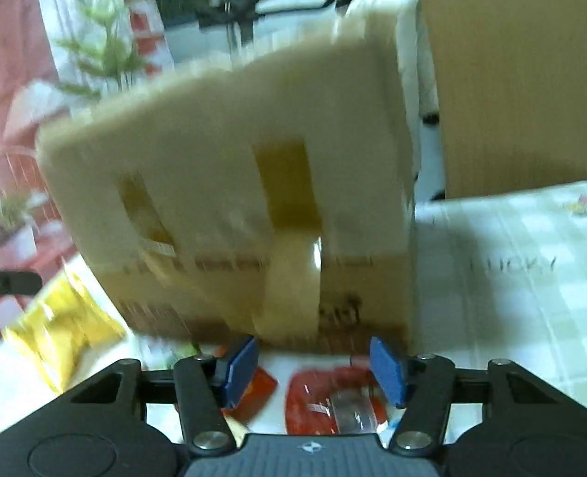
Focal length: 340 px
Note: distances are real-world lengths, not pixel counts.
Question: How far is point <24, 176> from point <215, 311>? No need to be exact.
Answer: 914 millimeters.

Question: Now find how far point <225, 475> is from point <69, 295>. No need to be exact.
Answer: 380 millimeters.

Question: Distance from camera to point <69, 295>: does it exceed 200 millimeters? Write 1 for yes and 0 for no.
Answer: 1

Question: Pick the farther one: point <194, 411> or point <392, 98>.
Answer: Point <392, 98>.

